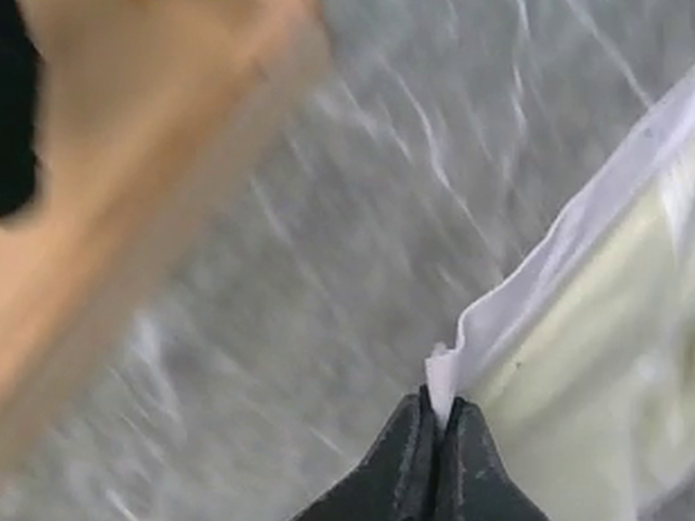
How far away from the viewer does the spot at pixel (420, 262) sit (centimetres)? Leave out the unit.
40
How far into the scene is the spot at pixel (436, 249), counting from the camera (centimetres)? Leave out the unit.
40
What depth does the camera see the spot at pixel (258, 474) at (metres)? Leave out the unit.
0.38
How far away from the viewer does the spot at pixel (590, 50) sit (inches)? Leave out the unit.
17
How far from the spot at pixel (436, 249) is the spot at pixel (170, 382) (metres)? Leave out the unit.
0.13
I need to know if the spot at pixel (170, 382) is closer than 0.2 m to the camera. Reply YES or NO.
NO
